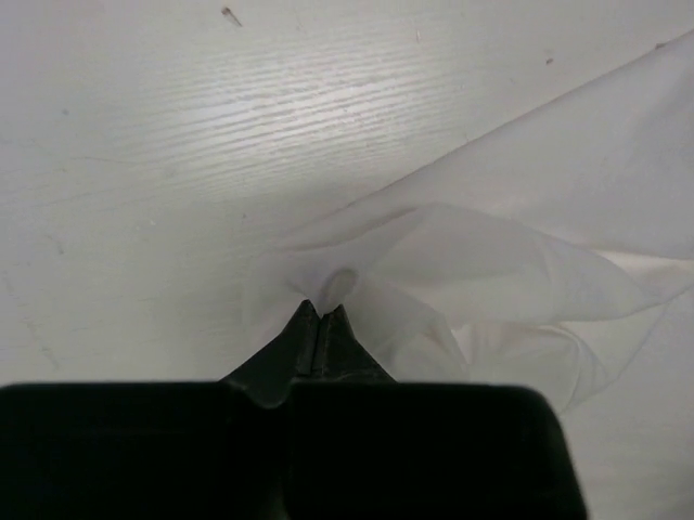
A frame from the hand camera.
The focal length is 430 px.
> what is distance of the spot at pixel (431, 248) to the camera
Around 213 mm.
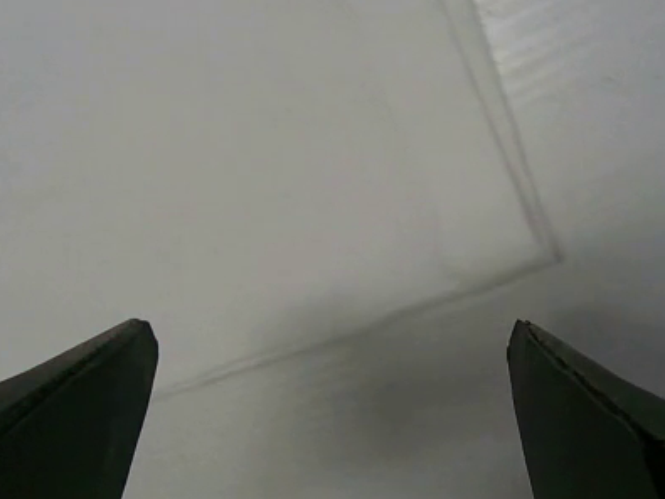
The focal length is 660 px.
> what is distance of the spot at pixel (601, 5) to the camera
Around 183 mm.
